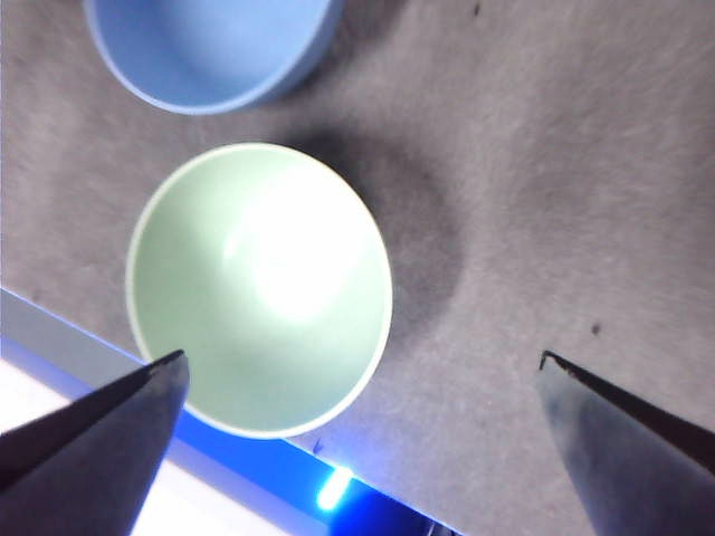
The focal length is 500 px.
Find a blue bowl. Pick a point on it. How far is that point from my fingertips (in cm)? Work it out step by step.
Where the fingertips would meet: pixel (365, 363), depth ≈ 13.4 cm
Blue bowl: pixel (207, 50), depth ≈ 28.7 cm
Forward = object depth - fingertip depth = 28.7 - 13.4 = 15.3 cm
Right of the fingertips ≈ -9.0 cm
Down from the fingertips ≈ -14.8 cm
Distance = √(forward² + right² + down²) = √(15.3² + (-9.0)² + (-14.8)²) = 23.1 cm
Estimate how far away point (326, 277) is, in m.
0.280
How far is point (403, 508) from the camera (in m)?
0.280
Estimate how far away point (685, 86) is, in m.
0.223
